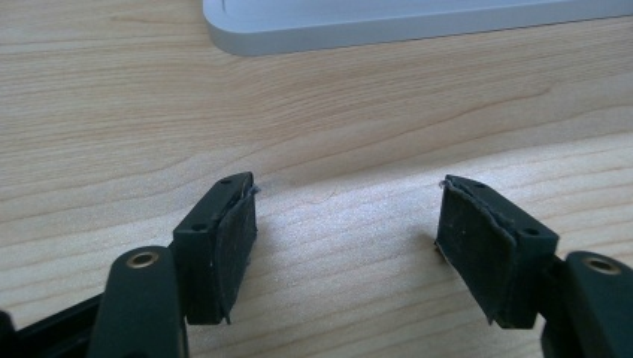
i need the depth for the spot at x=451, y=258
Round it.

4 in

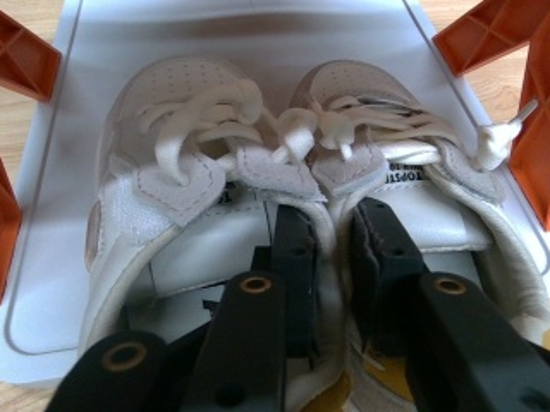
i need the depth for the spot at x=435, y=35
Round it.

9 in

